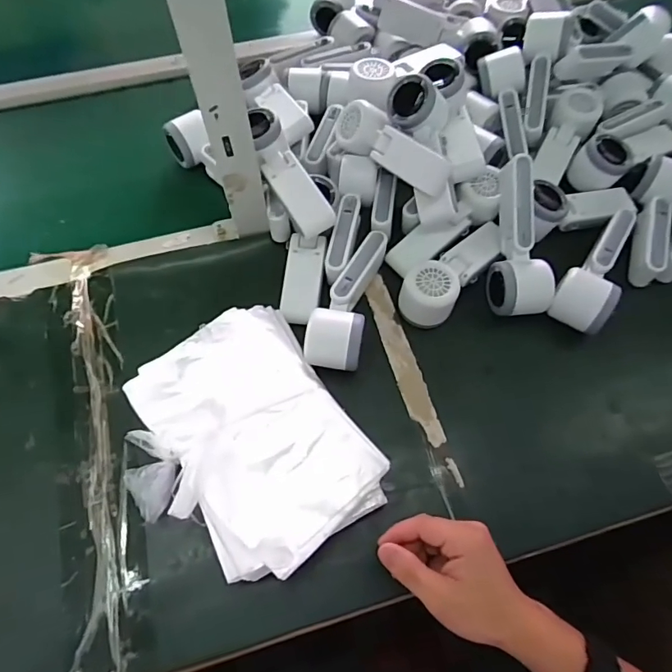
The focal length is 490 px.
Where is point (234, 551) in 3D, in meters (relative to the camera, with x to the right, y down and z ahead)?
(-0.082, 0.174, 0.396)

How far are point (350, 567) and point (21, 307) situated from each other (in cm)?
44.9

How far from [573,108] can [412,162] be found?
0.791 feet

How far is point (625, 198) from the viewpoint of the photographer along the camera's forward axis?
57.2cm

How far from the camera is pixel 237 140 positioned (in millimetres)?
465

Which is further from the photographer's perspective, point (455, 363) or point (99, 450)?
point (455, 363)

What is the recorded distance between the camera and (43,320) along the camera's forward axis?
1.771ft

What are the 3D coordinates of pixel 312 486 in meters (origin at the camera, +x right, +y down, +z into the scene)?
(-0.020, 0.130, 0.423)

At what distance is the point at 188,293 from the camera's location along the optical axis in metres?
0.542

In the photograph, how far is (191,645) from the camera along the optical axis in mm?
410

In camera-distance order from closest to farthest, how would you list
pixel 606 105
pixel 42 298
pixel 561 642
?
pixel 561 642 < pixel 42 298 < pixel 606 105

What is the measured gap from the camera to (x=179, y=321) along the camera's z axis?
531mm

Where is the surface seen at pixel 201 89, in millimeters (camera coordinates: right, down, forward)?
(-110, -202, 400)

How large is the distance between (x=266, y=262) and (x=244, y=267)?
26 mm

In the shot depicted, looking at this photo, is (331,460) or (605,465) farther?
(605,465)

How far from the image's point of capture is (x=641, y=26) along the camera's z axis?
620 mm

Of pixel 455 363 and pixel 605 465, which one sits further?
pixel 455 363

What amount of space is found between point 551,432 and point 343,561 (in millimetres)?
280

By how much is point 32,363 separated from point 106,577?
23.4cm

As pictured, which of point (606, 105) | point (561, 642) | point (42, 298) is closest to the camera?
point (561, 642)

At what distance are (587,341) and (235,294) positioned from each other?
37.2 cm

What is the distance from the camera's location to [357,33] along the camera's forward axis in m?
0.692

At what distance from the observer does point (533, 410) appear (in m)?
0.565
